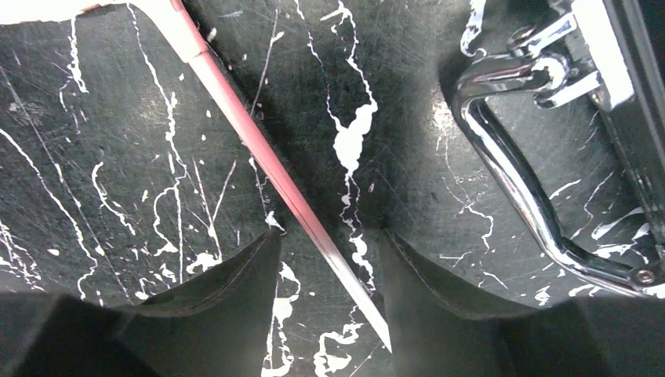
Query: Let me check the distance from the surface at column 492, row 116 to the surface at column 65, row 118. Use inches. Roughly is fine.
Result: Roughly 6 in in a straight line.
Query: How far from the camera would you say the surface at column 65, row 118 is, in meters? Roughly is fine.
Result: It's about 0.13 m away.
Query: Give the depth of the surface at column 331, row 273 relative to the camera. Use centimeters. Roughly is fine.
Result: Roughly 17 cm from the viewpoint.
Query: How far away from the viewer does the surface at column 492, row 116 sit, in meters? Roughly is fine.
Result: It's about 0.11 m away.
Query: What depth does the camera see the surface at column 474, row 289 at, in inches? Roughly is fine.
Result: I'd say 3 in.
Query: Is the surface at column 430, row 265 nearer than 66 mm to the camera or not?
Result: No.
